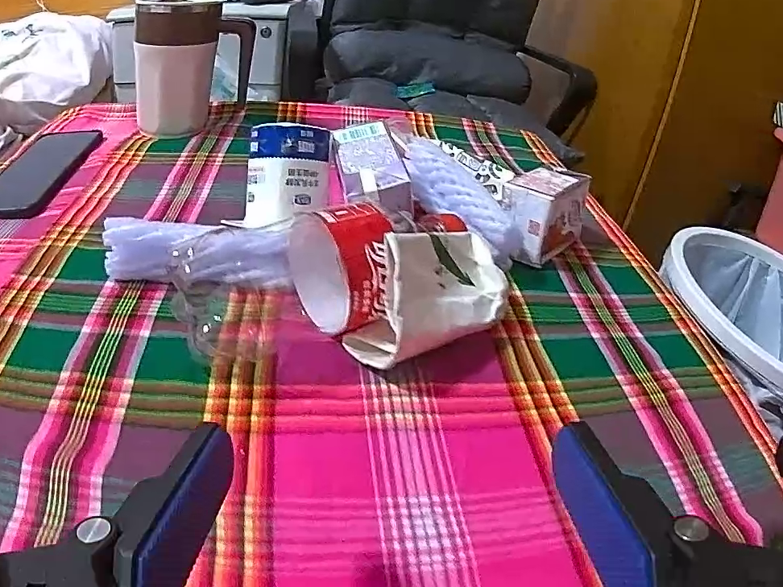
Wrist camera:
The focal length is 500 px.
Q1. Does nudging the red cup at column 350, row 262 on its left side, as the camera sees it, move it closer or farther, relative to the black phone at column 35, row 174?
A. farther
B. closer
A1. A. farther

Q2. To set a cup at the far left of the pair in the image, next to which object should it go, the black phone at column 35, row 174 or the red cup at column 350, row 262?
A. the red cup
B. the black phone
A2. B. the black phone

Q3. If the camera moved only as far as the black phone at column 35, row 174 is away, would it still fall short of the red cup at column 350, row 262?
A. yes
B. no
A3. B. no

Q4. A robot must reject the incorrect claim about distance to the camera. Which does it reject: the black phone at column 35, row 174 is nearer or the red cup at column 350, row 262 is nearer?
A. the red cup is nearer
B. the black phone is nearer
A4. B. the black phone is nearer

